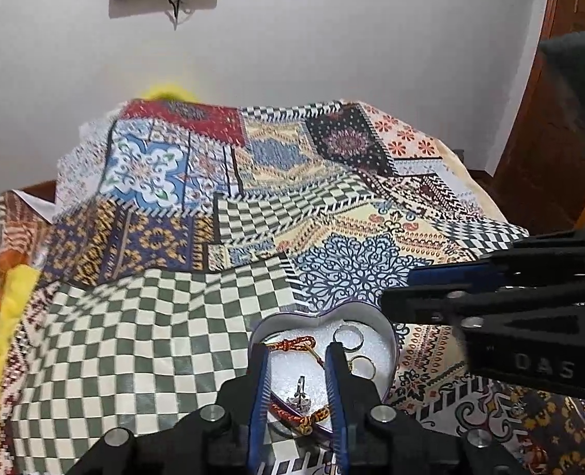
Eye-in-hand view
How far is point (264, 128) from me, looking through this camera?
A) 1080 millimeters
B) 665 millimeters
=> B)
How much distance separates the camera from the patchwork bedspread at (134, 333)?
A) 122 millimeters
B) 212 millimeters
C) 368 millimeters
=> B)
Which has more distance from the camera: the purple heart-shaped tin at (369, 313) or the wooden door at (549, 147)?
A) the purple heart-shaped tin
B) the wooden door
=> B)
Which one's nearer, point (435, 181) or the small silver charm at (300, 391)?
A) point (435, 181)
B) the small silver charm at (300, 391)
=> B)
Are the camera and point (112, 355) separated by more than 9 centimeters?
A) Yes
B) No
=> A)
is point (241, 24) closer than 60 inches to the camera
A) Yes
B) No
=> A)
